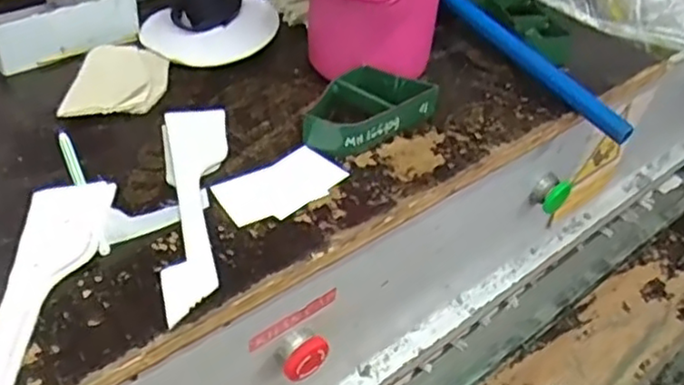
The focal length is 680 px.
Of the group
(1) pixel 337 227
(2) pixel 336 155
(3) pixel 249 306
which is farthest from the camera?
(2) pixel 336 155

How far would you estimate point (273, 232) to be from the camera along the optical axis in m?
0.48

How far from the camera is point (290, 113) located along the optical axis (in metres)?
0.60

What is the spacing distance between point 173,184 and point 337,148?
135mm

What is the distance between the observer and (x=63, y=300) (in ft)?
1.38

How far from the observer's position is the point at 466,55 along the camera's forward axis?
707 mm

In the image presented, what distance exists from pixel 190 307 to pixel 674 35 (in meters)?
0.70

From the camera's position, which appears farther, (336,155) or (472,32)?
(472,32)

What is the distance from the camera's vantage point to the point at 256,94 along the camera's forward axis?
612mm

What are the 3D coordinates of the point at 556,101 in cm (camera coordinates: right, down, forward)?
(20.5, -8.7, 64.7)

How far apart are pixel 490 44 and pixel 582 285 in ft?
1.15

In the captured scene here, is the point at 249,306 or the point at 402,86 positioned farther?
the point at 402,86

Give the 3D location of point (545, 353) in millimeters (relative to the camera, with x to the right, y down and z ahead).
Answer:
(236, 186, 783)

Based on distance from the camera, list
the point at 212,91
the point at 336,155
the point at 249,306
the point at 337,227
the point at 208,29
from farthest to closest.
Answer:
1. the point at 208,29
2. the point at 212,91
3. the point at 336,155
4. the point at 337,227
5. the point at 249,306

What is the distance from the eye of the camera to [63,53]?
2.082 ft

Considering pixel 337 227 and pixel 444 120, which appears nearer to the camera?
pixel 337 227

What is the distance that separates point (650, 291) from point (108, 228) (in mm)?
698

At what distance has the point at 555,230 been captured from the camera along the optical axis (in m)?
0.84

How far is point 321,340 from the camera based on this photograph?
0.52 metres

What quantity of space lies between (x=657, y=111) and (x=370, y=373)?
1.739 ft

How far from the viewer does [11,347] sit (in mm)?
381

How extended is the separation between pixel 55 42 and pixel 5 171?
0.17m

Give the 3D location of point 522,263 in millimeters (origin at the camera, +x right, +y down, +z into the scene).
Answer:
(212, 83, 792)
